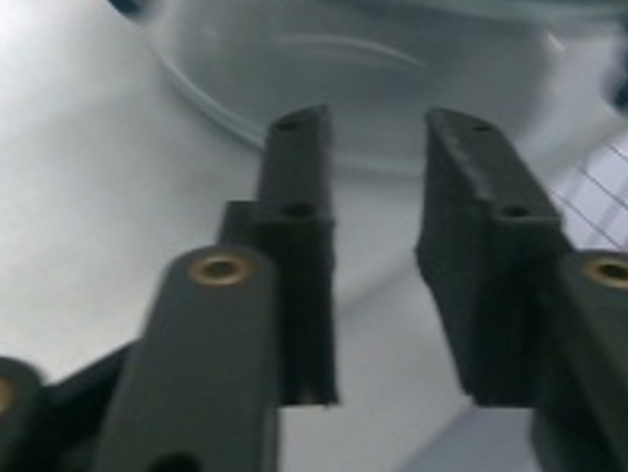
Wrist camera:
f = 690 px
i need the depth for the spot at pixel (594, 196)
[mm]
467 millimeters
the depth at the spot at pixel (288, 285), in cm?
7.9 centimeters
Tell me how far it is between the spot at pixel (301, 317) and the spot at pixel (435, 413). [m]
0.272 meters
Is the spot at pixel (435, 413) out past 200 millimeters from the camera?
yes
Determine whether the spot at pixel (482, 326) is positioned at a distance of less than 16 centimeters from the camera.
yes
